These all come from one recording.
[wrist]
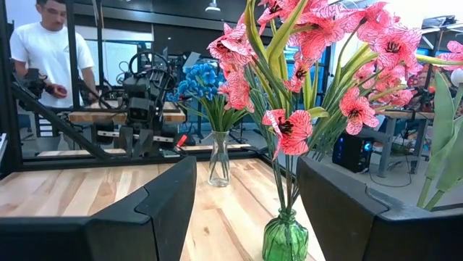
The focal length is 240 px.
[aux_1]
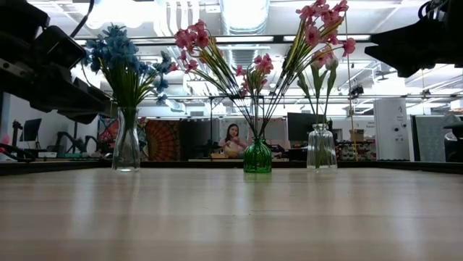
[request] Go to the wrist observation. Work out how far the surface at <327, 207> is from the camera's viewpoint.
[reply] 3.1 inches.
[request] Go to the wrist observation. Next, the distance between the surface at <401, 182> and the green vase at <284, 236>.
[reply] 128.3 inches.
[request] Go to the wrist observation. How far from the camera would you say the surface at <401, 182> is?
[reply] 112.3 inches.
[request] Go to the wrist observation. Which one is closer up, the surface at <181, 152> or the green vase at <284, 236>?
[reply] The green vase at <284, 236>.
